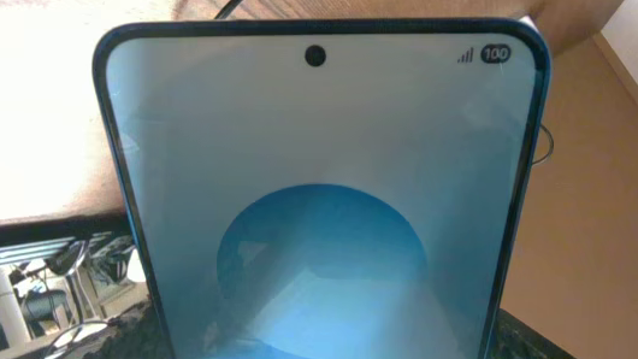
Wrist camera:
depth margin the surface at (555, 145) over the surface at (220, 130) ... 0.778 m
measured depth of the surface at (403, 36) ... 0.060 m
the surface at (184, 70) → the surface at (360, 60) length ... 0.029 m
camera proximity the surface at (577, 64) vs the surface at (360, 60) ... the surface at (360, 60)
